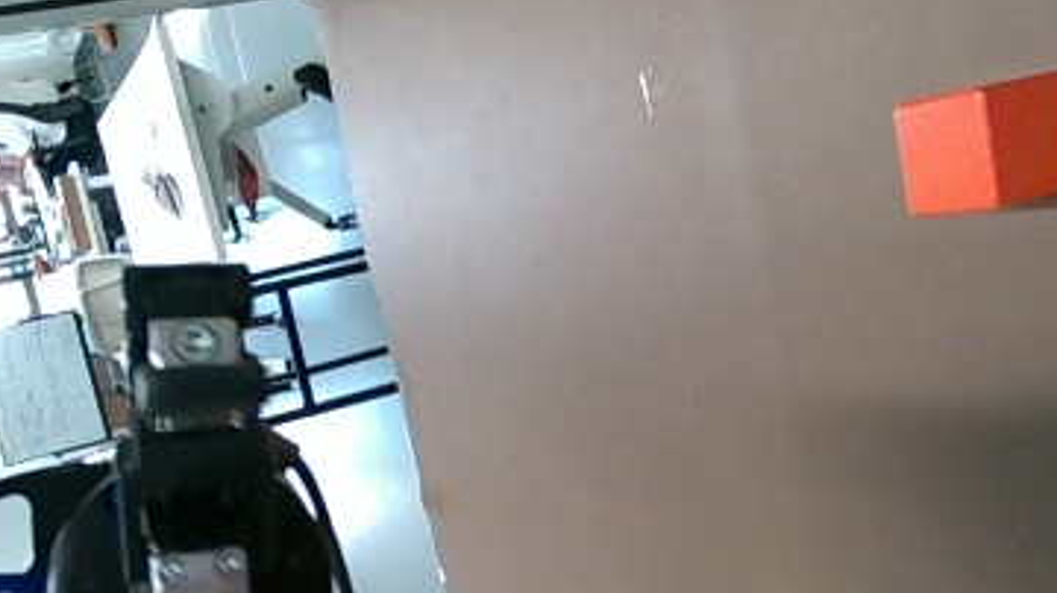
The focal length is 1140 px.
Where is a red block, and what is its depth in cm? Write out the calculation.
Pixel: (982, 148)
Opposite edges: (977, 89), (1000, 205)
Size in the image = sqrt((1000 - 977)^2 + (205 - 89)^2) = 118 px
Actual size ≈ 4.8 cm
Depth = focal length * actual size / size in the image = 1140 * 4.8 / 118 = 46.4 cm
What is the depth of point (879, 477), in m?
0.65
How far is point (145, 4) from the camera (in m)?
1.28
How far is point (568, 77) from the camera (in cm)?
86.2
